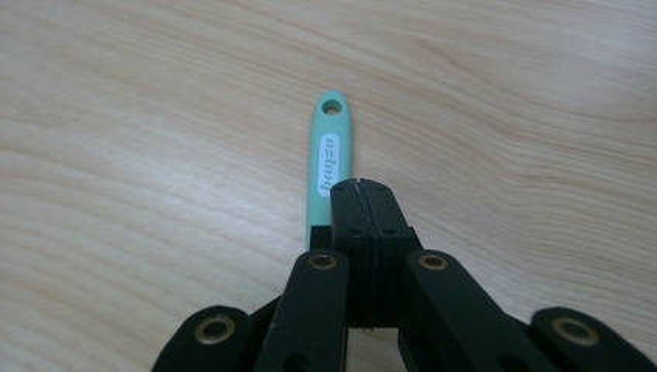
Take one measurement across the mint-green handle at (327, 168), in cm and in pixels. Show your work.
True size ~ 1.3 cm
Opposite edges: (308, 168), (350, 170)
Size in pixels = sqrt((350 - 308)**2 + (170 - 168)**2) = 42 px
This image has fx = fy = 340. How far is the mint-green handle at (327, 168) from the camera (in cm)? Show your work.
Distance = focal length * true size / size in pixels = 340 * 1.3 / 42 = 10.5 cm
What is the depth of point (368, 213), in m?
0.085
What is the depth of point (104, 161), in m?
0.133
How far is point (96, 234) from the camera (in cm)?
12.1
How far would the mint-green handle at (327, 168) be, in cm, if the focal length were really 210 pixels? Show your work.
Distance = focal length * true size / size in pixels = 210 * 1.3 / 42 = 6.5 cm
